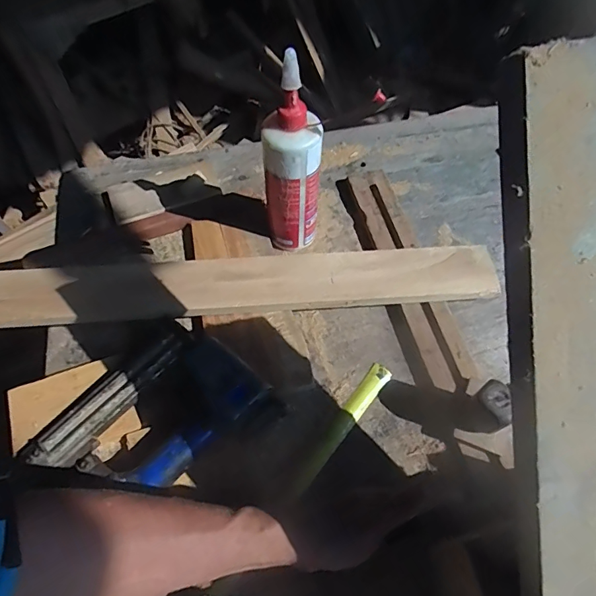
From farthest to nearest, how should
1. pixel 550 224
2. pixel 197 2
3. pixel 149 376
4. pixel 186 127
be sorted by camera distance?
pixel 186 127
pixel 197 2
pixel 149 376
pixel 550 224

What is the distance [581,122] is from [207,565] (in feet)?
1.182

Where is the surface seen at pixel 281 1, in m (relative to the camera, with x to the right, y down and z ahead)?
(-0.056, -0.993, 1.483)

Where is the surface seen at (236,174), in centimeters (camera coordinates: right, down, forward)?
(-9.4, -18.8, 67.2)

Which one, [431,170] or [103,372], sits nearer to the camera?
[103,372]

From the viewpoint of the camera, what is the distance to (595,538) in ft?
0.678

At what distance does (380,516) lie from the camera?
1.369 ft

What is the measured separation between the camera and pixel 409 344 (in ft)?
1.714

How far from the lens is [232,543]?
33.7 cm

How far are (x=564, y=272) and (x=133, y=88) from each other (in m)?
1.645

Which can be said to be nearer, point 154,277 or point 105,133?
point 154,277

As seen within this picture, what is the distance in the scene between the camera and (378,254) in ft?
1.834

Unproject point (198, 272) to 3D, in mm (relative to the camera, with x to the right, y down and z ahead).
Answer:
(-121, -31, 539)

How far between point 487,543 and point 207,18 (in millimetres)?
1554

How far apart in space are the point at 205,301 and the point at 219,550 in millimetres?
271

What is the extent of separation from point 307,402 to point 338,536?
0.421ft

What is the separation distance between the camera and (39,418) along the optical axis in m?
0.469

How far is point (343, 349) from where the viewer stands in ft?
1.721

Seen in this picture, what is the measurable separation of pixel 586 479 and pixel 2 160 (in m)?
1.777

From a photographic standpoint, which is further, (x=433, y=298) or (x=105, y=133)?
(x=105, y=133)

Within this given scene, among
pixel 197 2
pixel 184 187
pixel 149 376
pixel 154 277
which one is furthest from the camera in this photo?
pixel 197 2

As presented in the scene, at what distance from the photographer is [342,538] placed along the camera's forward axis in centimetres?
41.7

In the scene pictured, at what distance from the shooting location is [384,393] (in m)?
0.502
